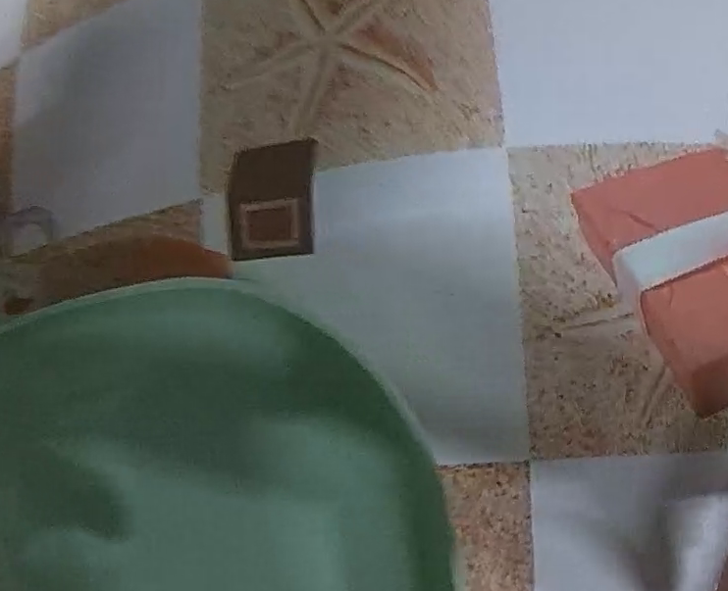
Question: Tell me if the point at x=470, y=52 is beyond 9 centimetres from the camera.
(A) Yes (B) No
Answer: (A)

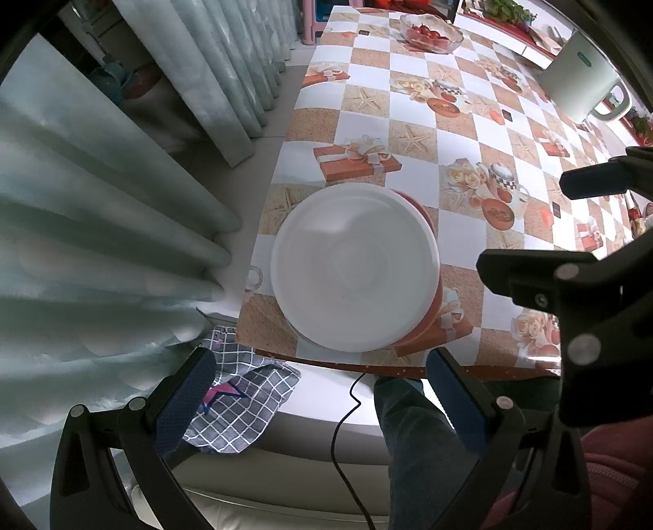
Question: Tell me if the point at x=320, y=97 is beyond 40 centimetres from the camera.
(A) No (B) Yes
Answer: (A)

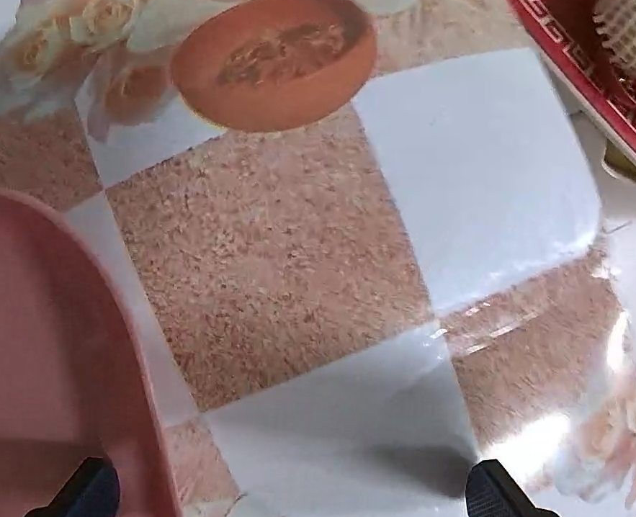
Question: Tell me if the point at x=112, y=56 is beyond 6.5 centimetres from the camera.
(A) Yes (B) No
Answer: (A)

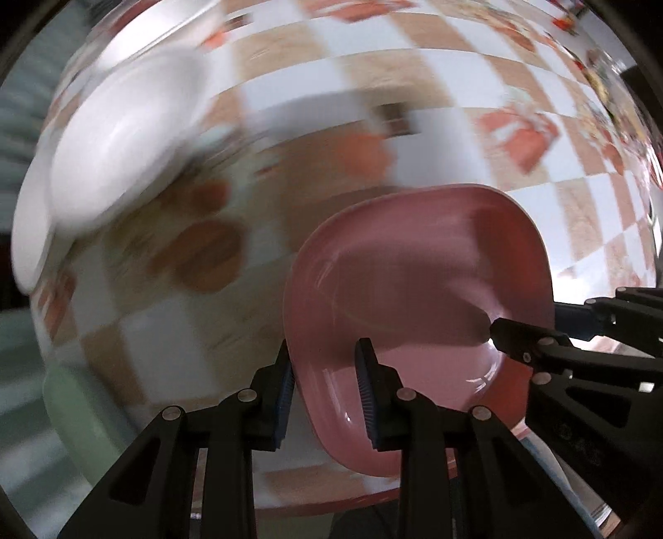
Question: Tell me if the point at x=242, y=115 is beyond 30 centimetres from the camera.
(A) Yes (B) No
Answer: (B)

